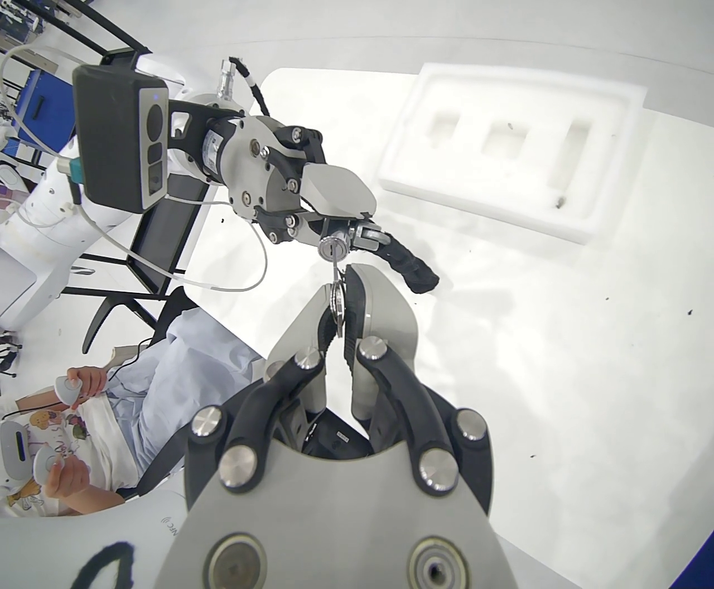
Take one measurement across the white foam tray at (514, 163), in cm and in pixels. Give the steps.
Real size ≈ 30.8 cm
Opposite edges: (404, 108), (619, 168)
Apparent size = √((619 − 404)² + (168 − 108)²) = 223 px
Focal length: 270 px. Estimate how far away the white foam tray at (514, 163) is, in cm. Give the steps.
Depth = focal length × real size ÷ apparent size = 270 × 30.8 ÷ 223 = 37.3 cm
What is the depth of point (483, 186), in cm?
36.9
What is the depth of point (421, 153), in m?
0.413
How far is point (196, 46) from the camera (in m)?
1.788
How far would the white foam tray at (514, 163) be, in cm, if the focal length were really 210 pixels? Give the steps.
Depth = focal length × real size ÷ apparent size = 210 × 30.8 ÷ 223 = 29.0 cm
